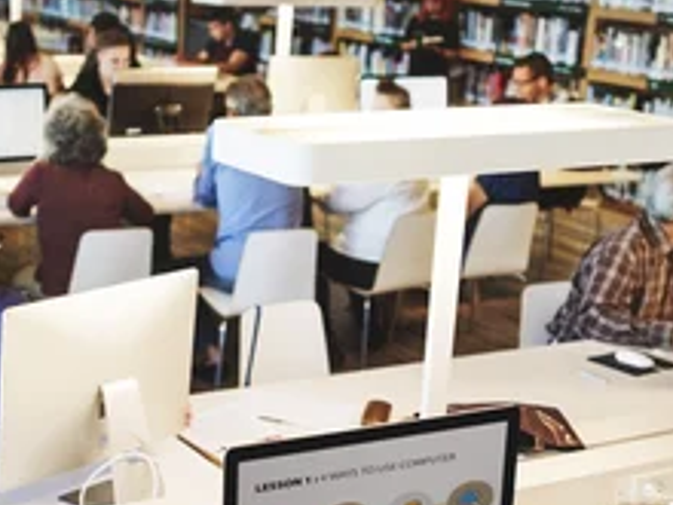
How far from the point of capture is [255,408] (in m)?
2.81

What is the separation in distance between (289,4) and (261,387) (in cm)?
290

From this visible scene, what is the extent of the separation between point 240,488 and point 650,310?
6.65 ft

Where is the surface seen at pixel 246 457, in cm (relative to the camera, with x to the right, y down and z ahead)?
(-11, 24, 160)

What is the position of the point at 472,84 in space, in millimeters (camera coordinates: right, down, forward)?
(828, -1042, 8531)

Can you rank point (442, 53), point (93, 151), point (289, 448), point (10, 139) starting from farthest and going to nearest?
1. point (442, 53)
2. point (10, 139)
3. point (93, 151)
4. point (289, 448)

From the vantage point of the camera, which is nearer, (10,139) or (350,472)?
(350,472)

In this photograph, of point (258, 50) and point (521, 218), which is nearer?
point (521, 218)

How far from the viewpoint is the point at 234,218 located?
4.45m

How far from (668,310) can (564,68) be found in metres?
4.48

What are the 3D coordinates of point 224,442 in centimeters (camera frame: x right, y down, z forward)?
(-22, 37, 262)

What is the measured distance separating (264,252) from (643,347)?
3.86 feet

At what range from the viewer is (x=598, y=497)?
2391mm

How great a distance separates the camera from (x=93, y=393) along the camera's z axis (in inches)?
83.1

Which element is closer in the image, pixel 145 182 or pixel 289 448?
pixel 289 448

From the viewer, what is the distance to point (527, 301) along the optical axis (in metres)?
3.55

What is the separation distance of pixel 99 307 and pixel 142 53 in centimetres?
917

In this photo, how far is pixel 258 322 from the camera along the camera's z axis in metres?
3.06

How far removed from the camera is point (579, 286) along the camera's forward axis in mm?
3443

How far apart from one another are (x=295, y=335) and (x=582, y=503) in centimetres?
91

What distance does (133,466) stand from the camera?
219 cm

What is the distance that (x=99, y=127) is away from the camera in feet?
13.3

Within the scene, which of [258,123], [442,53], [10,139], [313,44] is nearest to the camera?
[258,123]
